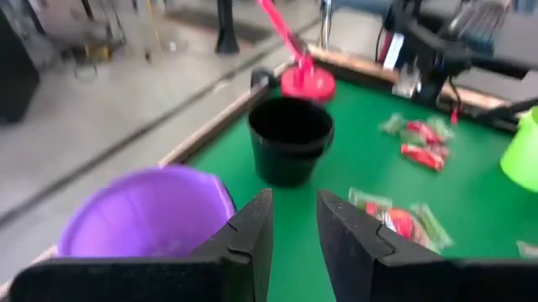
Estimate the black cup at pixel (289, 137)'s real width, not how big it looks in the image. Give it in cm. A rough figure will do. 13 centimetres wide.
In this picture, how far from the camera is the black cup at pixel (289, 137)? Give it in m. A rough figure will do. I'd estimate 0.54 metres.
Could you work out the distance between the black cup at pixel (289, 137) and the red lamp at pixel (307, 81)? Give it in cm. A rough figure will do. Roughly 23 centimetres.
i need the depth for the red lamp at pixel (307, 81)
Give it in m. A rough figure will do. That's 0.71 metres.
